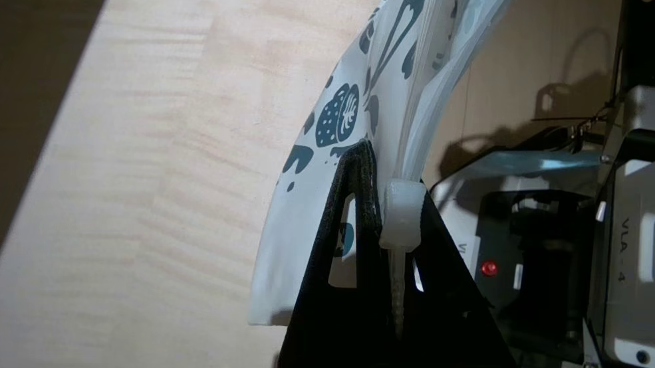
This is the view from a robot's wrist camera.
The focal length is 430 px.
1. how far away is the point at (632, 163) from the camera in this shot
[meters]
0.428 meters
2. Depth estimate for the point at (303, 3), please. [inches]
11.4 inches
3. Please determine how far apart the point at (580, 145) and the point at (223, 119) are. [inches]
19.7 inches
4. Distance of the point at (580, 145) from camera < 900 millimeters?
yes
